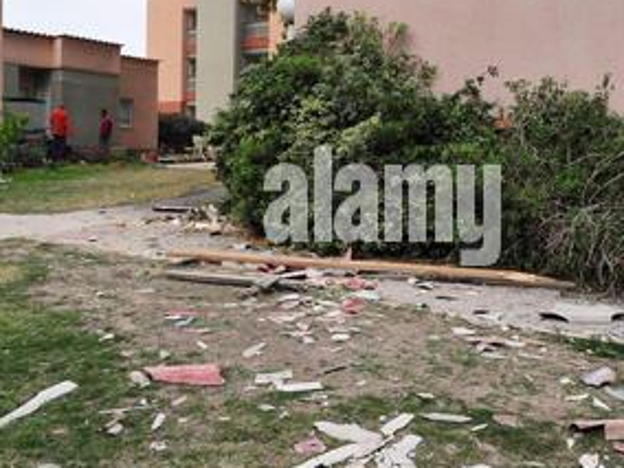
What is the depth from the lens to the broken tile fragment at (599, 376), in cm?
449.6
